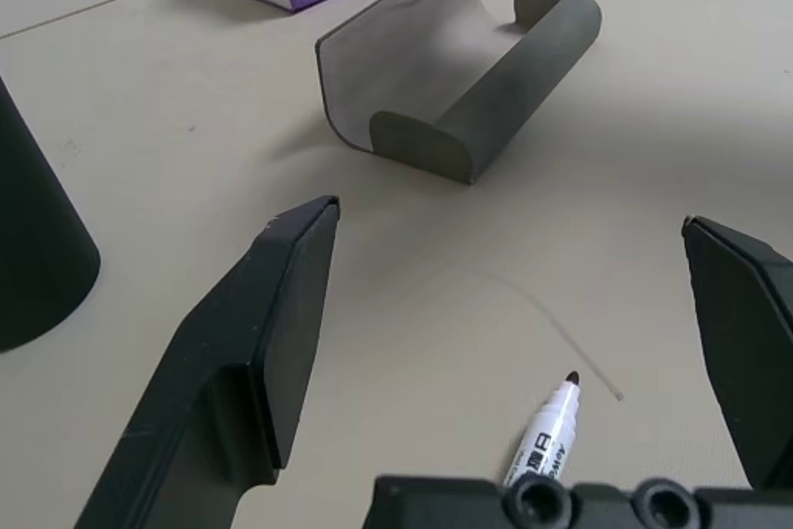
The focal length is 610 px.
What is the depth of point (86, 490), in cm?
19.3
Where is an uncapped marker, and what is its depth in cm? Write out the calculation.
Pixel: (539, 444)
Edges: (530, 425), (573, 444)
Apparent size = sqrt((573 - 530)**2 + (444 - 425)**2) = 47 px
True size ~ 1.4 cm
Distance = focal length * true size / apparent size = 610 * 1.4 / 47 = 18.2 cm
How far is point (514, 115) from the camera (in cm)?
30.5
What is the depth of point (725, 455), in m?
0.19
